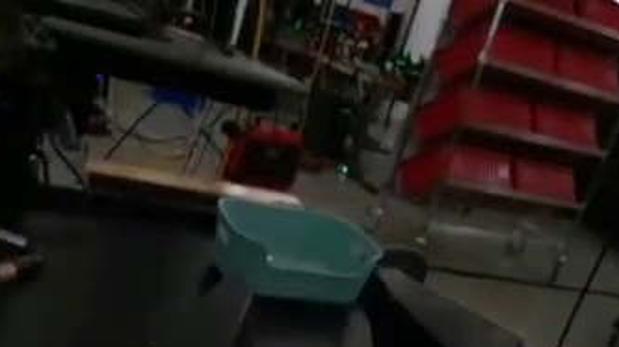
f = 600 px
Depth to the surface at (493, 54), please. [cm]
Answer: 324.4 centimeters.
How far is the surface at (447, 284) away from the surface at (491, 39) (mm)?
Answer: I get 1283 millimeters.
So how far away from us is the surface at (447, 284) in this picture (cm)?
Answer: It's 316.9 centimeters away.
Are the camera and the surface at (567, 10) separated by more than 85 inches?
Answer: Yes
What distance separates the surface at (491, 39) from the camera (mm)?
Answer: Looks like 3233 millimeters.
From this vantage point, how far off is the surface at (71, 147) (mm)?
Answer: Looks like 664 millimeters.
